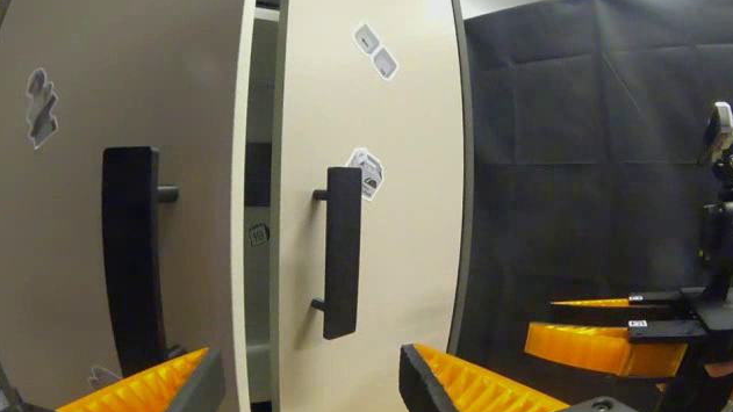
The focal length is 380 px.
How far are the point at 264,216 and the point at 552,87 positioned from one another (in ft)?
3.138

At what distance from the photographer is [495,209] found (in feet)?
3.714

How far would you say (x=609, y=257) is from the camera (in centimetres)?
92.6

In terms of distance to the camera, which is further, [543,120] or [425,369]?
[543,120]

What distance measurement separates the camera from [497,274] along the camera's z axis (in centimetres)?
111.6

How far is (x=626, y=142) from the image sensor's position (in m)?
0.893

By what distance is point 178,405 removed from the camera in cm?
8.8

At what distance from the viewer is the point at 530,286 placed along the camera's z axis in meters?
1.049

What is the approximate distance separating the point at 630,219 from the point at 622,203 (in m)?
0.061

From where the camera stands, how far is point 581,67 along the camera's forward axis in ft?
3.097

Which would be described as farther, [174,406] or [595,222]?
[595,222]

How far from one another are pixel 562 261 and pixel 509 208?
255 millimetres

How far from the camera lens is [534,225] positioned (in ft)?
3.447

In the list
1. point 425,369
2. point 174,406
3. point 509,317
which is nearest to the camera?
point 174,406

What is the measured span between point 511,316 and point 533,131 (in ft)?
2.125

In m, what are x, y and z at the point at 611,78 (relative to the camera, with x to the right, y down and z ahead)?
(0.771, -0.411, 0.897)

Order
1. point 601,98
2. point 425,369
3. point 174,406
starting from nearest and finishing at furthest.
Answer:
point 174,406 < point 425,369 < point 601,98

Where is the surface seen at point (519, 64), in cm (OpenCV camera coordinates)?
(51.8, -50.4, 106.1)

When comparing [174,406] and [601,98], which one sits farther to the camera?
[601,98]

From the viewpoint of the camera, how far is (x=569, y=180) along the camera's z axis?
3.244ft

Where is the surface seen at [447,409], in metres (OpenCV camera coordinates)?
(0.026, 0.067, 0.092)

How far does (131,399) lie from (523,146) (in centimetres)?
117.0

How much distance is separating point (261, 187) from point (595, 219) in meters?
0.924
